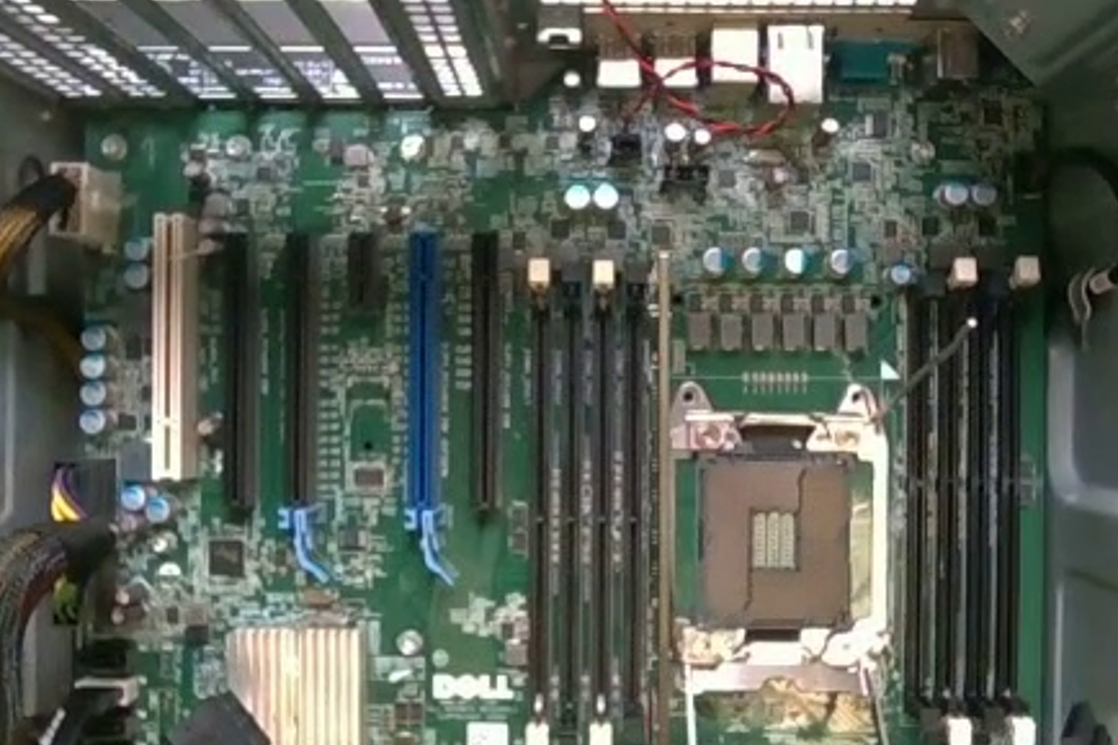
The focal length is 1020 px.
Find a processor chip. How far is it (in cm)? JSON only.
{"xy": [776, 516], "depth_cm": 34.3}
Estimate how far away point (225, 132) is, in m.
0.34
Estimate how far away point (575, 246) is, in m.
0.34
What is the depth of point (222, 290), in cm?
33.7
